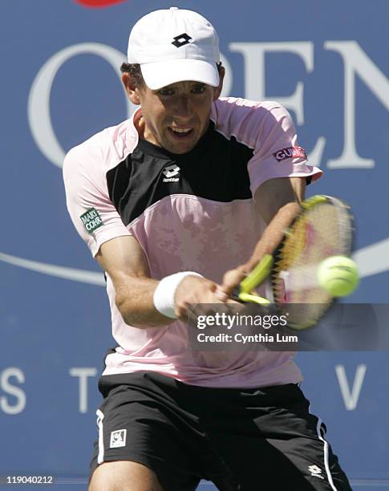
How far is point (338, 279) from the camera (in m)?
6.457
